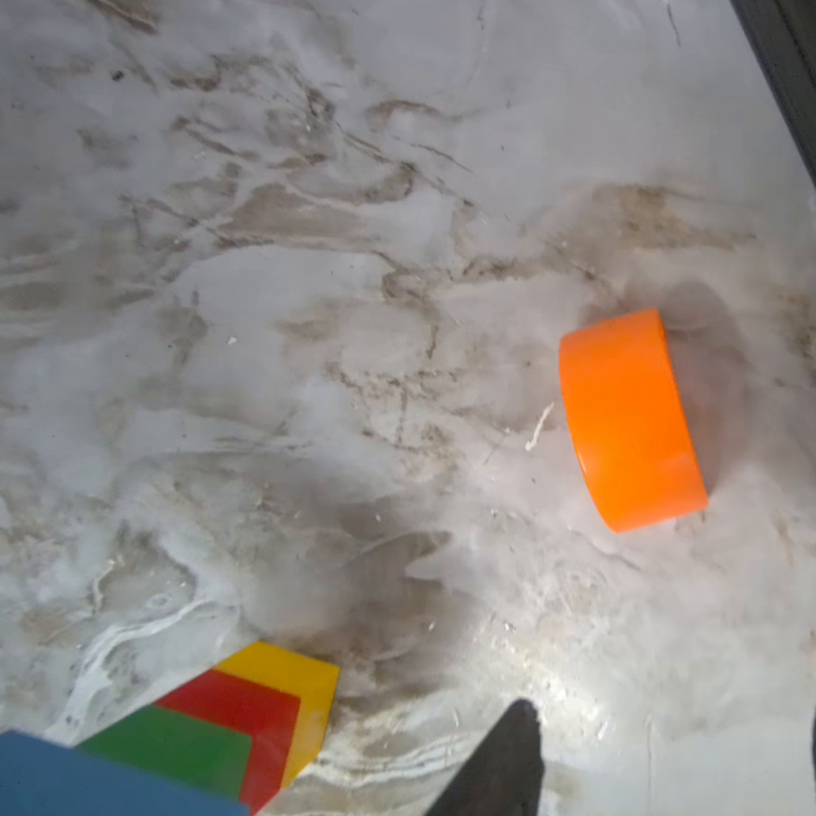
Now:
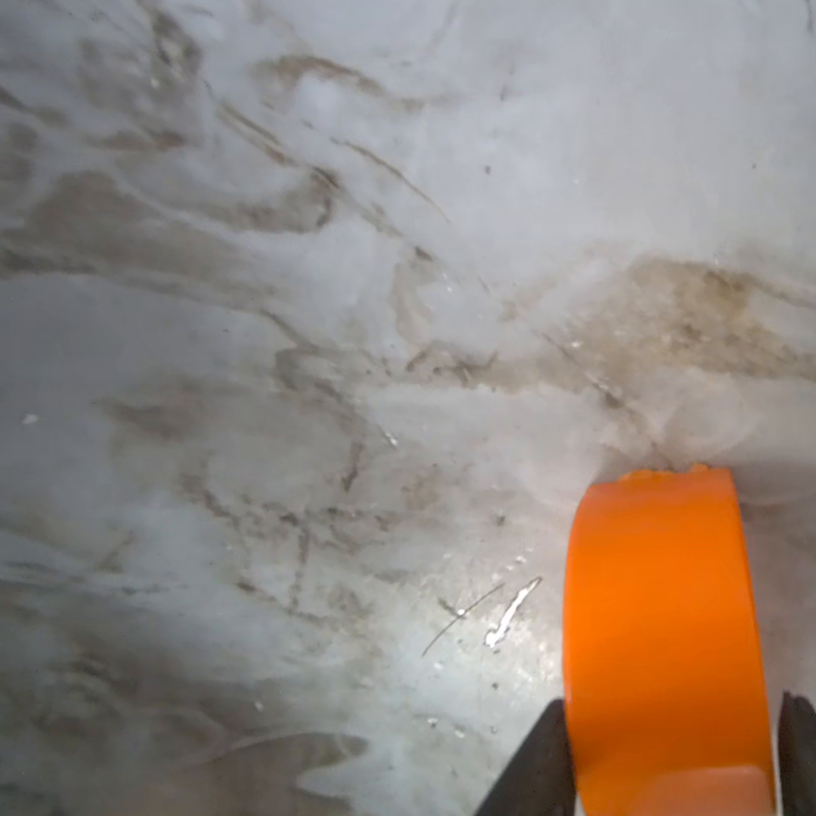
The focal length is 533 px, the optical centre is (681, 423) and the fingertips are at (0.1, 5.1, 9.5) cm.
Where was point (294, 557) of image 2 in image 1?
[398, 408]
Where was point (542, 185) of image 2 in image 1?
[536, 153]
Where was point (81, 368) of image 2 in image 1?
[264, 303]
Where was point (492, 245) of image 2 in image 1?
[509, 192]
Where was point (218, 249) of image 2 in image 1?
[346, 218]
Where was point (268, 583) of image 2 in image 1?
[382, 428]
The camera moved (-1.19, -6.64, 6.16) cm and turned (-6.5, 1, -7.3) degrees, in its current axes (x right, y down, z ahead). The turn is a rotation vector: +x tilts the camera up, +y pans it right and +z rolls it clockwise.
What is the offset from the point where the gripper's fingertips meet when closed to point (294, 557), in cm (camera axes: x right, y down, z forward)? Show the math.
Match in image 1: (398, 408)
Lens distortion: small
With the camera's turn undone = (398, 408) rotated by (6.5, -1, 7.3) degrees = (390, 309)
Parallax in y = 309 - 557 = -248 px
Pixels from centre = 309 - 423 = -114 px
Depth = (focal length × move down - pixels from centre × move ahead) / parallax = (533 × (-6.64) - (-114) × 6.16) / (-248) = (-3539.12 - (-702.24)) / (-248) = -2836.88 / (-248) = 11.4 cm
Right of the camera ≈ -8.3 cm
Down from the camera ≈ 2.7 cm
From the fingertips = (right, down, depth) - fingertips = (-8.3, 2.7, 11.4) - (0.1, 5.1, 9.5) = (-8.4, -2.4, 1.9) cm
Between the fingers? no
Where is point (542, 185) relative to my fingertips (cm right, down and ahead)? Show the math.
Match in image 1: (536, 153)
Lens distortion: small, but non-square pixels can throw off triangulation
Depth by eye ≈ 10.6 cm
Right of the camera ≈ -2.8 cm
Down from the camera ≈ -4.4 cm
From the fingertips = (right, down, depth) - fingertips = (-2.8, -4.4, 10.6) - (0.1, 5.1, 9.5) = (-2.9, -9.5, 1.1) cm
Between the fingers? no
